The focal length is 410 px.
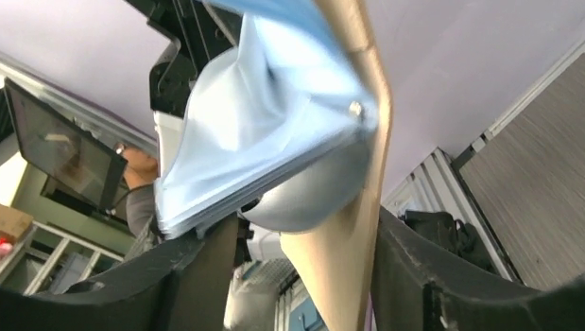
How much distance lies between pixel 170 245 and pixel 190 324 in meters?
0.02

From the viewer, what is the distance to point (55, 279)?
3.78 metres

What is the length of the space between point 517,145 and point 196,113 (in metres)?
0.62

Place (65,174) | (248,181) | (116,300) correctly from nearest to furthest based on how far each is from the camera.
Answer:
(116,300) < (248,181) < (65,174)

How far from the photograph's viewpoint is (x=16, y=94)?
621mm

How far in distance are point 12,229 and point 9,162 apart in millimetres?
788

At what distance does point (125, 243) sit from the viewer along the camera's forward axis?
4.27 meters

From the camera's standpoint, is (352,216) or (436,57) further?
(436,57)

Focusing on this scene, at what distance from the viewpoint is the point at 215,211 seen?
109 mm

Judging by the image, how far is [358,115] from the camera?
0.323 feet

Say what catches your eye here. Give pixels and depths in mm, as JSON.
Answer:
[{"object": "blue pockets", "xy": [260, 110], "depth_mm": 112}]

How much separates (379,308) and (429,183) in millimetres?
677

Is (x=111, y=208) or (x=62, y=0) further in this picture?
(x=111, y=208)

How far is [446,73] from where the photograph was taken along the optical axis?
2.336 feet

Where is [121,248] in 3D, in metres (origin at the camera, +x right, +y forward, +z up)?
(-1.739, 4.223, -0.843)

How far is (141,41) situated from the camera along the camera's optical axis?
680mm

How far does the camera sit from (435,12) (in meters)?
0.66

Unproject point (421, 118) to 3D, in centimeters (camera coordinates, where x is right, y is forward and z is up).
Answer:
(24.4, 76.3, 8.9)
